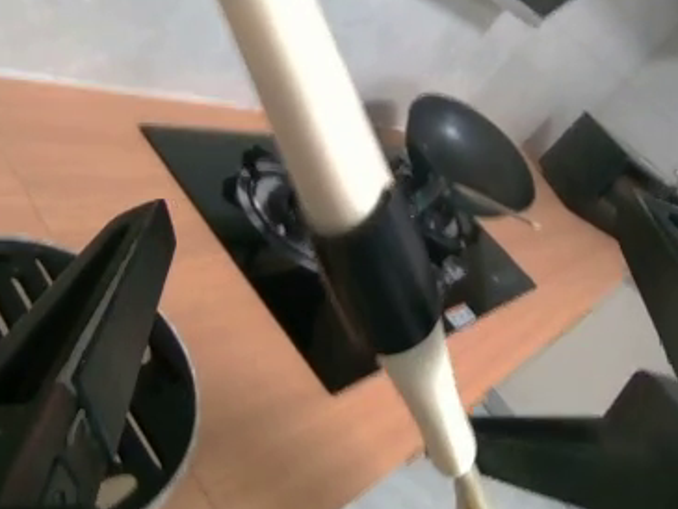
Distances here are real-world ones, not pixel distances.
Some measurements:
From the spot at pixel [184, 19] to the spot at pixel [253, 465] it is 604 millimetres.
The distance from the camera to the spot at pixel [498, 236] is 1196 millimetres.
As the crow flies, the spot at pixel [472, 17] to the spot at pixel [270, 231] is 635 millimetres.
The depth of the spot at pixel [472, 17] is 1133 millimetres.
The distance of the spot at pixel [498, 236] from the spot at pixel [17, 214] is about 885 millimetres.
